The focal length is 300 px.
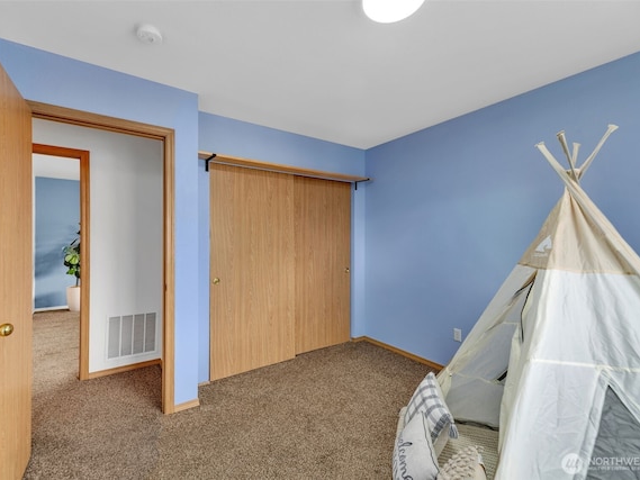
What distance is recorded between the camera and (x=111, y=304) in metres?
2.81

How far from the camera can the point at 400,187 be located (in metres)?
3.43

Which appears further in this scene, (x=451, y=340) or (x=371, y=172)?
(x=371, y=172)

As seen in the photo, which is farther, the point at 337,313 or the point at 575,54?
the point at 337,313

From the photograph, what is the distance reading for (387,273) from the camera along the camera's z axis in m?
3.59

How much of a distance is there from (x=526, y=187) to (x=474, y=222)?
0.48 meters

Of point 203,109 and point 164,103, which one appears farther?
point 203,109

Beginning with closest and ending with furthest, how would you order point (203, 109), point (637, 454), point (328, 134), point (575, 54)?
point (637, 454), point (575, 54), point (203, 109), point (328, 134)

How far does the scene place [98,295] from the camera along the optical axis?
9.00 ft

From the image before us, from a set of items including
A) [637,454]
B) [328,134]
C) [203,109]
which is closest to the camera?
[637,454]

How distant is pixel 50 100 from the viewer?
1750 mm

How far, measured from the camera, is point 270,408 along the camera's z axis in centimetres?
227

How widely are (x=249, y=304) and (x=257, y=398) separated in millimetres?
872

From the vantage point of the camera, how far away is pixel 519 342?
1.60 meters

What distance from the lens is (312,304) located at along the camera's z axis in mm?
3486

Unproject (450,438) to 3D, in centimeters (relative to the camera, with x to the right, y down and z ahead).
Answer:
(63, 98, 151)

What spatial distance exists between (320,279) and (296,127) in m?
1.70

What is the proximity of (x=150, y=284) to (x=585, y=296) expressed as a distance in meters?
3.36

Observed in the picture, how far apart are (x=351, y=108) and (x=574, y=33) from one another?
57.4 inches

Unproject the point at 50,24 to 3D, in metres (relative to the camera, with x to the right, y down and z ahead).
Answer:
(-1.45, -1.16, 1.53)

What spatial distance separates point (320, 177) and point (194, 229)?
1.64 meters

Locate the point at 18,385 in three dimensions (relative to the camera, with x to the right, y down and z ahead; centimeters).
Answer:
(-151, 73, 143)

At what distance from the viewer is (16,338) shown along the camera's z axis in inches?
55.0
